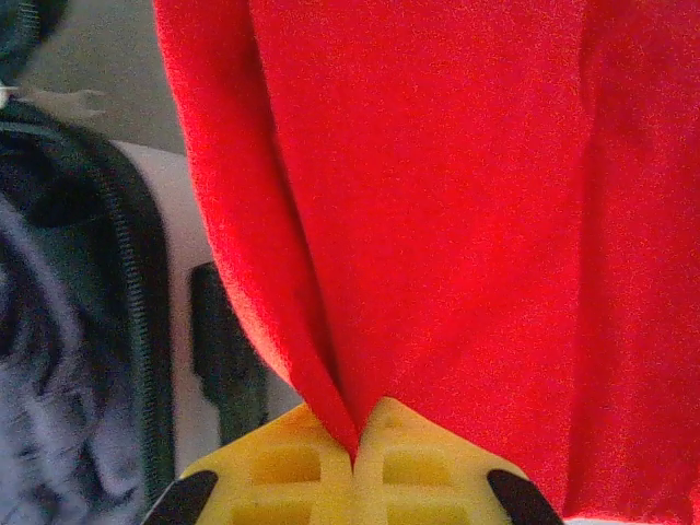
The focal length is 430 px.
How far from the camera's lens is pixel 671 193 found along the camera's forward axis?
15.7cm

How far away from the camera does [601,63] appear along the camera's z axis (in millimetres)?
154

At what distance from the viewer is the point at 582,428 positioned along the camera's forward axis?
0.554ft

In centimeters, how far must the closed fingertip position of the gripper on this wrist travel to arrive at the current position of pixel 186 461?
9.8

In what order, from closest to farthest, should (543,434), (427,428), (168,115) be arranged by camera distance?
(427,428)
(543,434)
(168,115)

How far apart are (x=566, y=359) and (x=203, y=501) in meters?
0.15

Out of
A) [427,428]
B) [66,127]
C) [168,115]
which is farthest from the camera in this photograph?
[168,115]

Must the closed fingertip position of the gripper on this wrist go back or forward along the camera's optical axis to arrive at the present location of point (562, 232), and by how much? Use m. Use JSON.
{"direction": "forward", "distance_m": 0.068}

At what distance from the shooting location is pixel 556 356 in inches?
6.38

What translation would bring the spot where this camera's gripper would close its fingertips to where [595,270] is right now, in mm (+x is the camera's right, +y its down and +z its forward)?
(95, -32, 72)

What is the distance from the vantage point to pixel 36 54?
0.27m

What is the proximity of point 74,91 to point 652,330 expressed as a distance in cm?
32.8

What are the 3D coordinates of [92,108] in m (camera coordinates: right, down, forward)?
(-0.154, -0.094, 0.259)

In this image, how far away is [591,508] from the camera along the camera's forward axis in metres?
0.17

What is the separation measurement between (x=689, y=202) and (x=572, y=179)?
4.3cm

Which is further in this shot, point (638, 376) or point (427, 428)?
point (638, 376)

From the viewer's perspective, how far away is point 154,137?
0.813ft

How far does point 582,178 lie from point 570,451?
10.6 cm

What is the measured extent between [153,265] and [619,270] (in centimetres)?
16.9

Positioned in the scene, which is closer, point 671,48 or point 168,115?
point 671,48

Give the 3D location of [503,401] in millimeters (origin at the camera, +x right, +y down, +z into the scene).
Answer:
(57, 50, 154)

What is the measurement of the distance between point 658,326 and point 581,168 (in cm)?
6.8

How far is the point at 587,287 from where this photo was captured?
165mm

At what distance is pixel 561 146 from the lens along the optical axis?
6.10 inches

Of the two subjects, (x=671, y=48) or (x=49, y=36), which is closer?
(x=671, y=48)

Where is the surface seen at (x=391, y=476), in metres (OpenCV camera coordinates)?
(0.008, 0.035, 0.070)

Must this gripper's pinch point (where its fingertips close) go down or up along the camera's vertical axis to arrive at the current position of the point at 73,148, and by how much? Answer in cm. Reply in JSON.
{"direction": "up", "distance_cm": 7.1}
